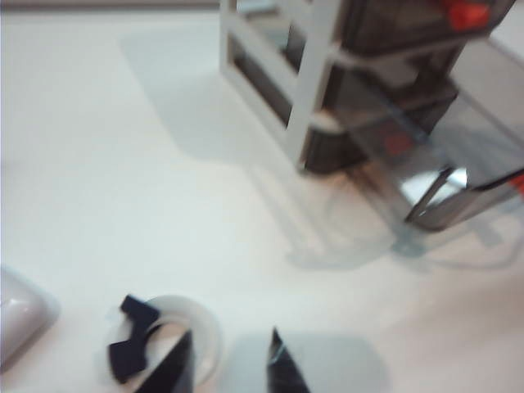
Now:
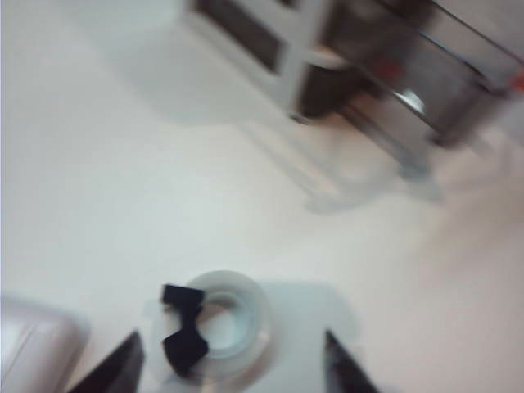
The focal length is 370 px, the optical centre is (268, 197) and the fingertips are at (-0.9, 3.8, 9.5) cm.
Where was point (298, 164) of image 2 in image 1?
[291, 214]
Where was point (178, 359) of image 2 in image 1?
[118, 366]
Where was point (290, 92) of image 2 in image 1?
[298, 148]
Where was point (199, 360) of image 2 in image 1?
[134, 373]
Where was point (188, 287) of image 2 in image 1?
[146, 303]
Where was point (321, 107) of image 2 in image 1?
[326, 166]
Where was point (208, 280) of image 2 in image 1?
[167, 302]
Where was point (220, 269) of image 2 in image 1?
[183, 296]
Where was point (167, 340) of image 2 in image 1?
[112, 345]
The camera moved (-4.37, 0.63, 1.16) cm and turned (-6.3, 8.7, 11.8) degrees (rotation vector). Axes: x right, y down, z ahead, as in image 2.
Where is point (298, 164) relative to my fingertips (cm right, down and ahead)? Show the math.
Match in image 1: (291, 214)
Lens distortion: small
Corrected for the turn = (291, 214) rotated by (6.3, -8.7, -11.8) degrees = (234, 174)
Shift in x = 234 - 298 = -64 px
Pixels from centre = 234 - 268 = -34 px
Depth = (focal length * move right - pixels from centre * move ahead) / shift = (370 * (-4.37) - (-34) * 1.16) / (-64) = (-1616.9 - (-39.44)) / (-64) = -1577.46 / (-64) = 24.6 cm
Right of the camera = (x - centre x) * depth / focal length = (298 - 268) * 24.6 / 370 = 2.0 cm
Down from the camera = (y - centre y) * depth / focal length = (164 - 197) * 24.6 / 370 = -2.2 cm
From the fingertips = (right, down, depth) - fingertips = (2.0, -2.2, 24.6) - (-0.9, 3.8, 9.5) = (2.9, -6.0, 15.1) cm
Would the fingertips close on that exact spot? no
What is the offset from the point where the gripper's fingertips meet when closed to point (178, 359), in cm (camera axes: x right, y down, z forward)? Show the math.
Match in image 1: (118, 366)
Lens distortion: small
Corrected for the turn = (118, 366) rotated by (6.3, -8.7, -11.8) degrees = (93, 362)
Shift in x = 93 - 178 = -85 px
Pixels from centre = 93 - 268 = -175 px
Depth = (focal length * move right - pixels from centre * move ahead) / shift = (370 * (-4.37) - (-175) * 1.16) / (-85) = (-1616.9 - (-203)) / (-85) = -1413.9 / (-85) = 16.6 cm
Right of the camera = (x - centre x) * depth / focal length = (178 - 268) * 16.6 / 370 = -4.0 cm
Down from the camera = (y - centre y) * depth / focal length = (359 - 197) * 16.6 / 370 = 7.3 cm
From the fingertips = (right, down, depth) - fingertips = (-4.0, 7.3, 16.6) - (-0.9, 3.8, 9.5) = (-3.1, 3.5, 7.1) cm
Would the fingertips close on that exact spot? no
